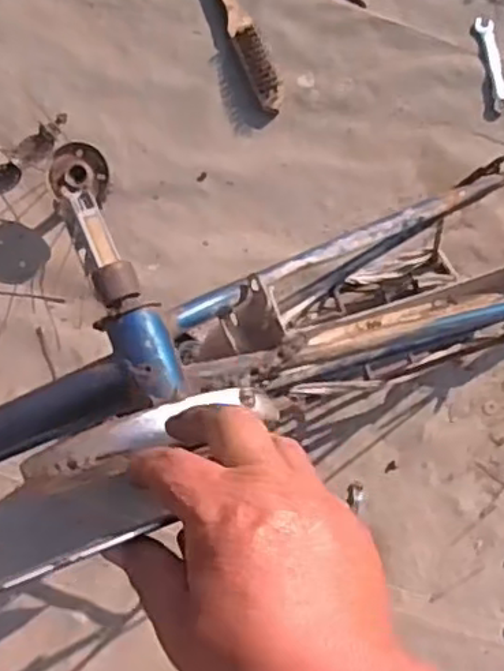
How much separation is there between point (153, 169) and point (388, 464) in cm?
55.2

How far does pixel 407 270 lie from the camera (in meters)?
1.128

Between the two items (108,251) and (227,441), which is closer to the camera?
(227,441)

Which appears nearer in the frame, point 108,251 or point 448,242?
point 108,251

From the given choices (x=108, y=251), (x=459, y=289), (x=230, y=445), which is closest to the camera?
(x=230, y=445)

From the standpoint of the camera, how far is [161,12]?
118.3cm

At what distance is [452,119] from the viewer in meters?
1.210

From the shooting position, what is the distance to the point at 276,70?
3.843 ft

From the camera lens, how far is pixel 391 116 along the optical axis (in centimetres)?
120.2

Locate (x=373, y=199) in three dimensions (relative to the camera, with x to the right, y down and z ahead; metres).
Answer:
(0.181, -0.201, 1.174)

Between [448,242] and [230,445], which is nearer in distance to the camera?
[230,445]

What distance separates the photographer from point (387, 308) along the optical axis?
1093mm

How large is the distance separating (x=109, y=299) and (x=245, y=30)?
77.6 centimetres

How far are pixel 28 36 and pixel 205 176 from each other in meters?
0.329

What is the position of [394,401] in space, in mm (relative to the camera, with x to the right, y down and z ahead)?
(207, 97, 1139)

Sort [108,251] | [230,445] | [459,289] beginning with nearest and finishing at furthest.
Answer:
[230,445]
[108,251]
[459,289]

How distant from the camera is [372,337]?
23.98 inches

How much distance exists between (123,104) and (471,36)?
0.540 metres

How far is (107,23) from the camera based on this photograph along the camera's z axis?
3.851ft

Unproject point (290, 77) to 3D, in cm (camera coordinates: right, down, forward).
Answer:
(5.6, -38.3, 117.6)

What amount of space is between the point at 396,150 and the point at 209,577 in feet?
3.327

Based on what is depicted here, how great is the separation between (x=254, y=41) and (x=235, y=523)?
1002 millimetres

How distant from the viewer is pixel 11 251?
1118 millimetres
